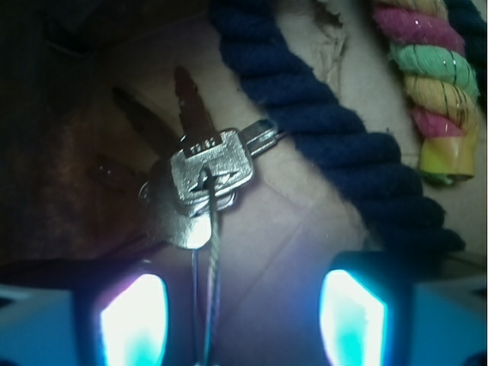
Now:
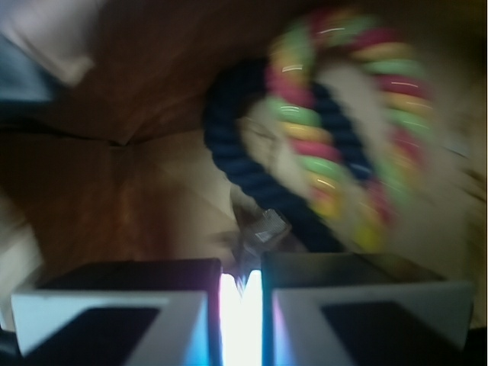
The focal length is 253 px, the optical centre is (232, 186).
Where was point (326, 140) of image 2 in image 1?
[449, 13]
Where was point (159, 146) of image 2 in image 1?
[136, 53]
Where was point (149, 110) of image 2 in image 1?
out of view
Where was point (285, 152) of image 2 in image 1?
[357, 51]
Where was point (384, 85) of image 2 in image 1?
out of view
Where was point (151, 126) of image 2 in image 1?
[125, 18]
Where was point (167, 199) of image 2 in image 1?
[143, 140]
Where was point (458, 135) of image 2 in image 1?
out of view
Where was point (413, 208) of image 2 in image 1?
out of view
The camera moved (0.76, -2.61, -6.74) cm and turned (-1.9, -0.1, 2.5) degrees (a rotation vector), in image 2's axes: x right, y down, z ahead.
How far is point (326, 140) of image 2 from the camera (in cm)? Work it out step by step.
Match in image 1: (449, 13)
Lens distortion: too large to triangulate
Depth ≈ 12.0 cm
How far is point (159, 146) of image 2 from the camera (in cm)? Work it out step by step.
Match in image 1: (136, 53)
Lens distortion: too large to triangulate
Depth ≈ 15.8 cm
